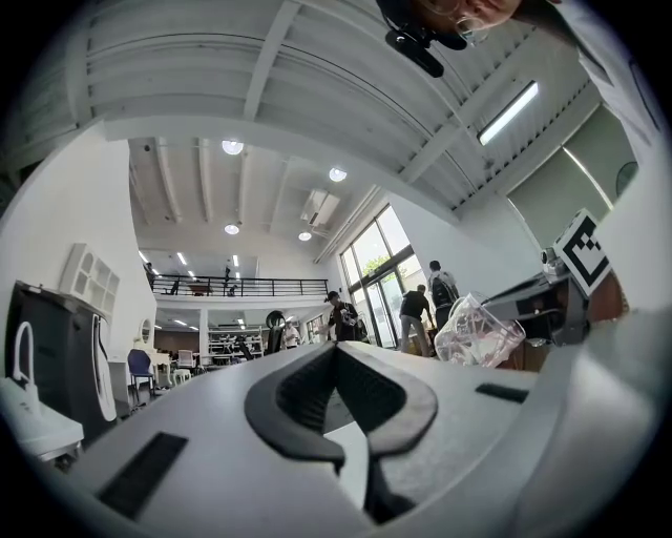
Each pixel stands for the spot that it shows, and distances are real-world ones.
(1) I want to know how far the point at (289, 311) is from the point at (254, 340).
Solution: 210.2 centimetres
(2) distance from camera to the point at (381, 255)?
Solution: 544.5 centimetres
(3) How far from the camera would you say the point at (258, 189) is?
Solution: 526.4 centimetres
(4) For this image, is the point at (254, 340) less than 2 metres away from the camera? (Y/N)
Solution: N
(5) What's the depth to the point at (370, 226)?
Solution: 602.4 centimetres
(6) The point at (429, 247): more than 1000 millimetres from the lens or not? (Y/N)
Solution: Y
